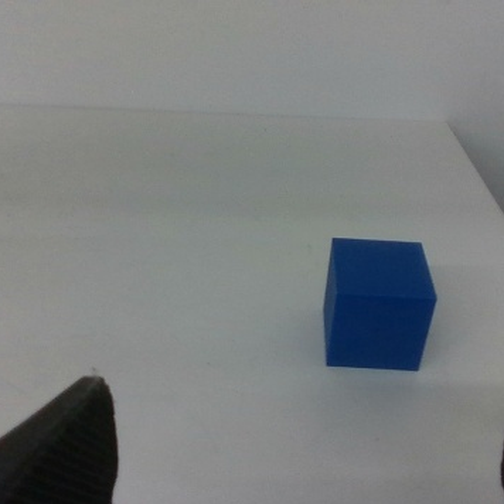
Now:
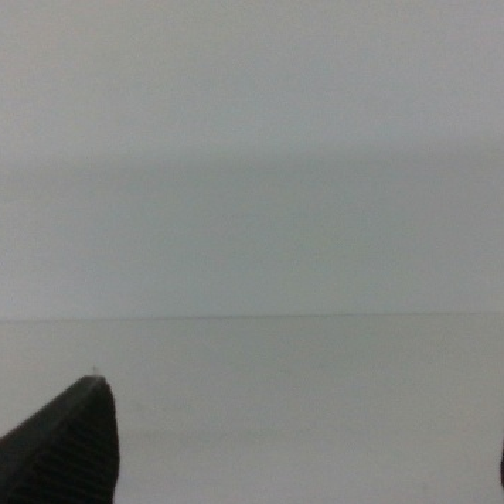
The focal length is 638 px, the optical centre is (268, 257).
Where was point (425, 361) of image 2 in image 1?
[312, 149]
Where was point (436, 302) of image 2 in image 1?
[327, 100]
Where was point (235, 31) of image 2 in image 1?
out of view
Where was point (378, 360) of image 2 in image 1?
[264, 146]
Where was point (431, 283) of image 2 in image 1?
[323, 78]
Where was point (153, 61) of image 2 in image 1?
out of view
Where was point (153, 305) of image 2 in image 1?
[15, 87]
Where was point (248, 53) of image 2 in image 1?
out of view
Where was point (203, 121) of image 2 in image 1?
out of view
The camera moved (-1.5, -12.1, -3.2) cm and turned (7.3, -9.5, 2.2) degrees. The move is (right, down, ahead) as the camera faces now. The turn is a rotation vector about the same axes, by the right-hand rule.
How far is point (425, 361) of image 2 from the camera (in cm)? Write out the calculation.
Match in image 1: (312, 149)
Lens distortion: small
Without the rotation = (312, 149) rotated by (-7.3, 9.5, -2.2) degrees = (417, 226)
Parallax in y = 226 - 361 = -135 px
Pixels from centre = 226 - 257 = -31 px
Depth = (focal length * move down - pixels from centre * move ahead) / parallax = (638 * (-12.1) - (-31) * (-3.2)) / (-135) = (-7719.8 - 99.2) / (-135) = -7819 / (-135) = 57.9 cm
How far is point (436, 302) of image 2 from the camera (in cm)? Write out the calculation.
Match in image 1: (327, 100)
Lens distortion: small
Without the rotation = (327, 100) rotated by (-7.3, 9.5, -2.2) degrees = (429, 177)
Parallax in y = 177 - 302 = -125 px
Pixels from centre = 177 - 257 = -80 px
Depth = (focal length * move down - pixels from centre * move ahead) / parallax = (638 * (-12.1) - (-80) * (-3.2)) / (-125) = (-7719.8 - 256) / (-125) = -7975.8 / (-125) = 63.8 cm
